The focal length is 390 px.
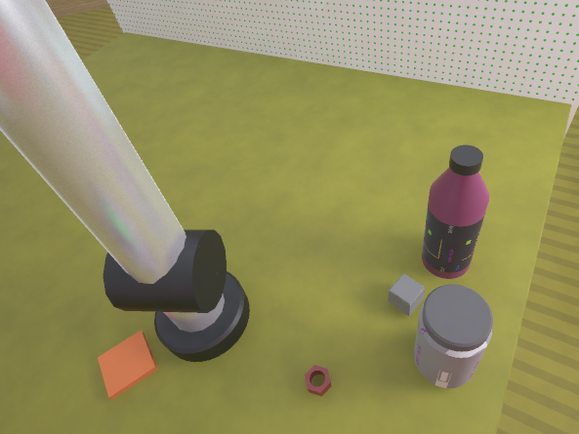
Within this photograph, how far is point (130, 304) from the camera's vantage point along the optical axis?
0.406m

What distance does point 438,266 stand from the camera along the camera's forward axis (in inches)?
18.73

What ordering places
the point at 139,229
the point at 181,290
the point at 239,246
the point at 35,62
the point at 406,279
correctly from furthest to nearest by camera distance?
the point at 239,246 > the point at 406,279 > the point at 181,290 > the point at 139,229 > the point at 35,62

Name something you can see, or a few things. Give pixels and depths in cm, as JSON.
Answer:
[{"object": "nut", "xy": [321, 388], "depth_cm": 42.6}, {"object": "block", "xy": [406, 294], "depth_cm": 45.5}, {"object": "bottle", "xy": [455, 215], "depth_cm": 39.4}, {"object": "jar", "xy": [452, 335], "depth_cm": 33.4}]

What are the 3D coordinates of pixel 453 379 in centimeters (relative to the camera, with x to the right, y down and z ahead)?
(16.1, 16.0, 38.6)

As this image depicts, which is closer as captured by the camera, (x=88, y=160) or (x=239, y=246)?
(x=88, y=160)

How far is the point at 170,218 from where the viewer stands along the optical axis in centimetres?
36.7

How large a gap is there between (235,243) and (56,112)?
1.179 feet

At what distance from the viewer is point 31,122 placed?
0.248m

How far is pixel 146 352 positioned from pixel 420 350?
32.2 centimetres

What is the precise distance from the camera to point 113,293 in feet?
1.309

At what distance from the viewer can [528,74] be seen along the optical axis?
25.30 inches

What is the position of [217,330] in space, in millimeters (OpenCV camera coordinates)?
(-83, 130, 468)

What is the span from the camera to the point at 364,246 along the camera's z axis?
542 mm

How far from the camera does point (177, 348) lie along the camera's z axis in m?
0.465

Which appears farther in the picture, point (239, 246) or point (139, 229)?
point (239, 246)

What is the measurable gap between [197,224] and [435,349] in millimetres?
402

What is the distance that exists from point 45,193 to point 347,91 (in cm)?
59.9
